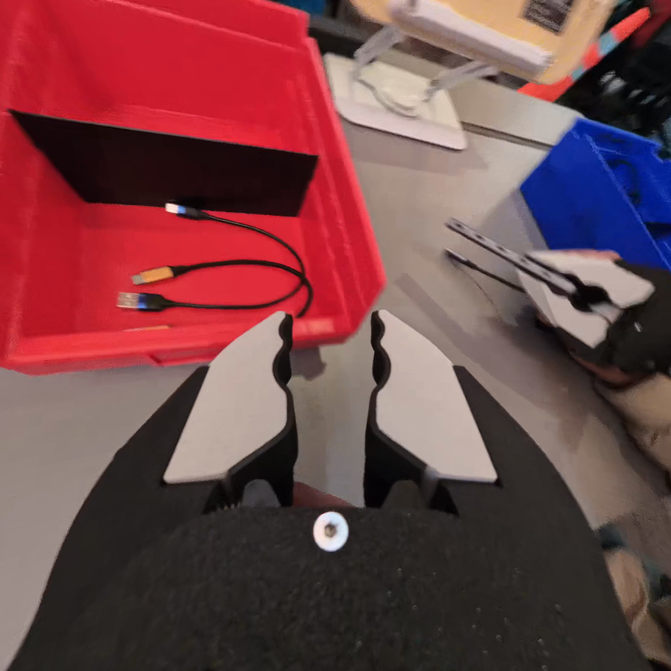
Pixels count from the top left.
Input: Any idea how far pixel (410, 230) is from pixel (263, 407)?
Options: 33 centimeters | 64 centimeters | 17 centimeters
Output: 33 centimeters
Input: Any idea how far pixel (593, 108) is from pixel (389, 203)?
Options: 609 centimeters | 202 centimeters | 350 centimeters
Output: 350 centimeters
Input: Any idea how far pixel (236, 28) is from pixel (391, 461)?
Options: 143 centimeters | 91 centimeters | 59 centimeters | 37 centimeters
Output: 37 centimeters
